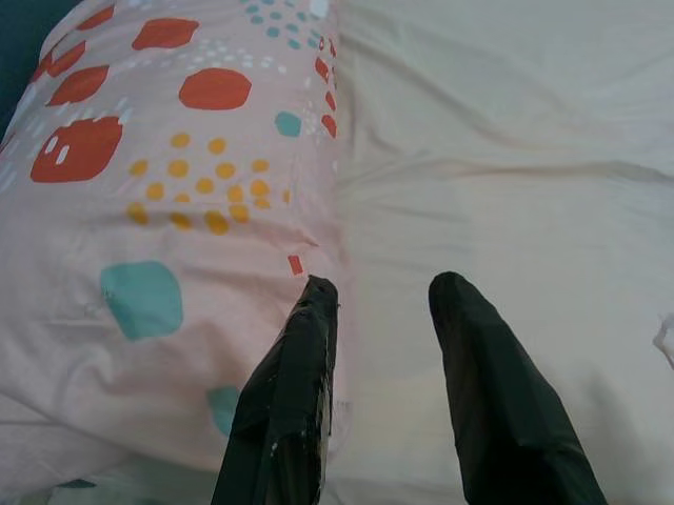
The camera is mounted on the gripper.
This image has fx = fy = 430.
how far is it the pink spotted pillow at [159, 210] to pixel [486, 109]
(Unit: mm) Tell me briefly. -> Roughly 430 millimetres.
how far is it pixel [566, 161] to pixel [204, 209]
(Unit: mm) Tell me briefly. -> Roughly 413 millimetres.
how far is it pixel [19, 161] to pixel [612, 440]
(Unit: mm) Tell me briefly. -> Roughly 512 millimetres.
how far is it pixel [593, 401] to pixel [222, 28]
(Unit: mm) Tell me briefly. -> Roughly 471 millimetres.
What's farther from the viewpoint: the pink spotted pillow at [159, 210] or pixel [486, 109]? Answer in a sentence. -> The more distant is pixel [486, 109].
